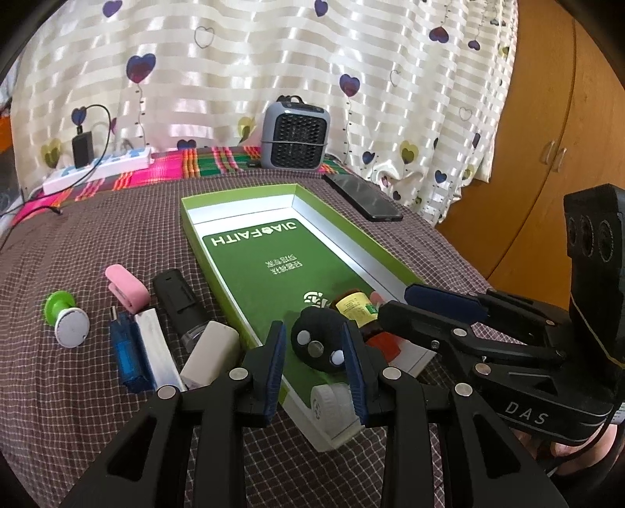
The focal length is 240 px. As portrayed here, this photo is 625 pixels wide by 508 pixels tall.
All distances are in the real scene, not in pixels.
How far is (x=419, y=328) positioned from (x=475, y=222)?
945mm

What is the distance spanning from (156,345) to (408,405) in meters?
0.151

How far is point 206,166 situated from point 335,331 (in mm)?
387

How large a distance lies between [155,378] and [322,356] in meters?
0.108

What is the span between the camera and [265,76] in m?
0.395

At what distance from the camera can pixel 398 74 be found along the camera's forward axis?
0.461 meters

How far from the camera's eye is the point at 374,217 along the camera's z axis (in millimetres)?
339

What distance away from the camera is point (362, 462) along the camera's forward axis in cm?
10.7

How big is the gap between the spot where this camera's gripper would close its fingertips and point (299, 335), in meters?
0.027

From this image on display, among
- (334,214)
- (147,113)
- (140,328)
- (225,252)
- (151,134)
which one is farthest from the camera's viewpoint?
(151,134)

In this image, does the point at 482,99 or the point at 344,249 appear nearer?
the point at 344,249

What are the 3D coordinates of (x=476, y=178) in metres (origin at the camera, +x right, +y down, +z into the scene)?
(0.655, -0.346, 0.747)

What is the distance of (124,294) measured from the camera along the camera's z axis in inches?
5.30

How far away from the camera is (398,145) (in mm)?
653

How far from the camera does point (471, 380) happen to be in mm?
69

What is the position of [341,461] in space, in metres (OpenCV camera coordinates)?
(0.017, 0.115, 0.106)

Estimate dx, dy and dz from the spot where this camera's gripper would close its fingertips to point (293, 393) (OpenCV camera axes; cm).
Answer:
(-0.8, 2.8, -2.5)

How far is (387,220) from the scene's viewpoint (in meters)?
0.352

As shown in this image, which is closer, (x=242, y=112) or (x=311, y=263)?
(x=311, y=263)

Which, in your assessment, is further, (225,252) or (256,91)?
(256,91)

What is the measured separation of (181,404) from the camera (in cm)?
6.2

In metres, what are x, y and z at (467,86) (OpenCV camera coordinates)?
(0.520, -0.595, 0.504)

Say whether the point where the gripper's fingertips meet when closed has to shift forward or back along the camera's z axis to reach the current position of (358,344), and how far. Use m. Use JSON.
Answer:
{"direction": "back", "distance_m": 0.035}

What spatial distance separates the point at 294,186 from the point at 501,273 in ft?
2.988

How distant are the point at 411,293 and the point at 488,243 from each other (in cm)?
89.6

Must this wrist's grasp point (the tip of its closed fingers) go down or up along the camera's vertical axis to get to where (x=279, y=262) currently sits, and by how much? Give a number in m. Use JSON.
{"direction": "up", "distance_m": 0.037}

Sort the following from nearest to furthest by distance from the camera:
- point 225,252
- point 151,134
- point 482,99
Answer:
point 225,252 → point 151,134 → point 482,99
